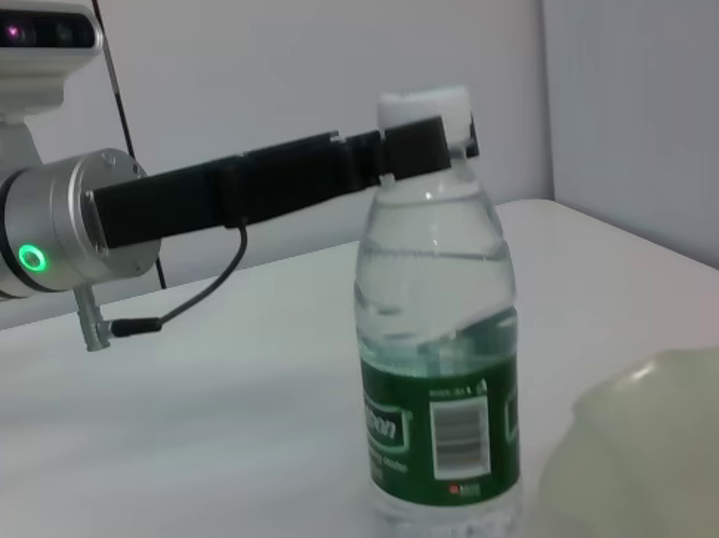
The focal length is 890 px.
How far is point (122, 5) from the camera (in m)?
0.691
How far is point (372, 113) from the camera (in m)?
0.769
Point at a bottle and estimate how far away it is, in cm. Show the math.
Position in the image: (441, 404)
Edge pixels: (357, 336), (515, 328)
Size in the image = sqrt((515 - 357)^2 + (336 - 328)^2) = 158 px
Real size: about 5.7 cm
Distance from the camera = focal length * real size / size in the image = 890 * 5.7 / 158 = 32.1 cm
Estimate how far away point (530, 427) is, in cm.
48.5
